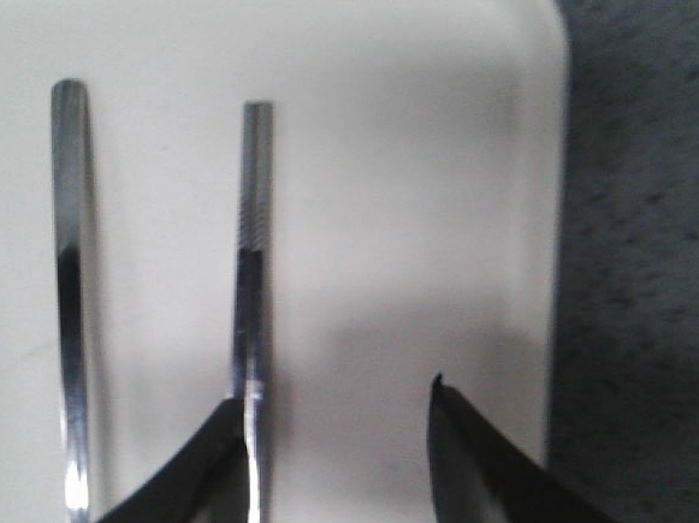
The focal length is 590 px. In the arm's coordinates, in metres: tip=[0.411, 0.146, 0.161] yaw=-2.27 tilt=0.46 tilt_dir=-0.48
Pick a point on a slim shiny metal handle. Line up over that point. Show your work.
Slim shiny metal handle: pixel (69, 95)
Where the gripper would land: (360, 406)
Offset right in the picture ≈ -0.080 m
Offset up in the picture ≈ 0.089 m
Picture right, in the arm's axes = (cos(yaw), sin(yaw)) = (cos(-2.27), sin(-2.27)) = (-0.644, -0.765)
Picture up, in the arm's axes = (-sin(yaw), cos(yaw)) = (0.765, -0.644)
Move = offset right × picture right + offset up × picture up = -0.080 × (-0.644, -0.765) + 0.089 × (0.765, -0.644) = (0.120, 0.004) m
Goal = tip + move = (0.411, 0.146) + (0.120, 0.004) = (0.531, 0.150) m
Length of the move = √(0.120² + 0.004²) = 0.120 m
Lined up before the move (within 0.02 m)? 0.120 ≥ 0.02, so no
